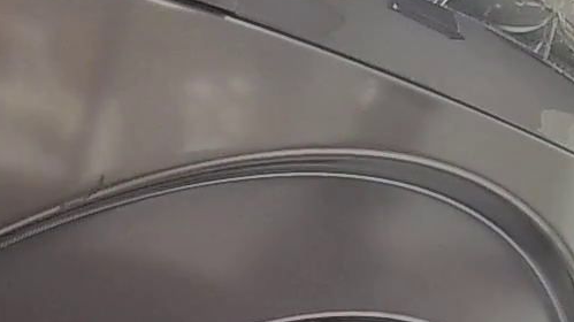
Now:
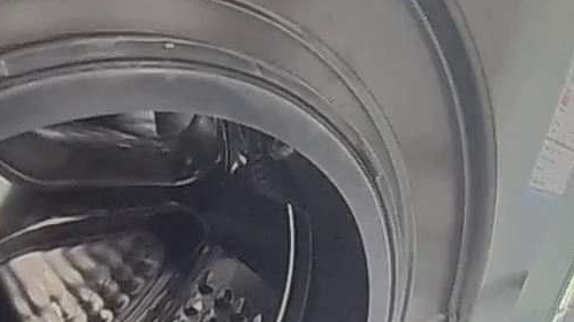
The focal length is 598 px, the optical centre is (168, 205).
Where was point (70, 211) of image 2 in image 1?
out of view
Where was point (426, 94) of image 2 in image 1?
out of view
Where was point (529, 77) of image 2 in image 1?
out of view
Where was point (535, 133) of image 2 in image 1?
out of view
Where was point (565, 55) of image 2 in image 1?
out of view
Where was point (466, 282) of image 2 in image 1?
out of view
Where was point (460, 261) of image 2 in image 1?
out of view
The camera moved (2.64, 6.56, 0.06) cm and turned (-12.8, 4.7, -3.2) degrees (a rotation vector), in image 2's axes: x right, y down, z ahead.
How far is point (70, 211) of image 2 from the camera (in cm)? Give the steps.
Match in image 1: out of view, so can't triangulate
Depth by eye ≈ 52.3 cm
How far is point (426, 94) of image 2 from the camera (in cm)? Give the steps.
Match in image 1: out of view, so can't triangulate
Depth by eye ≈ 25.1 cm
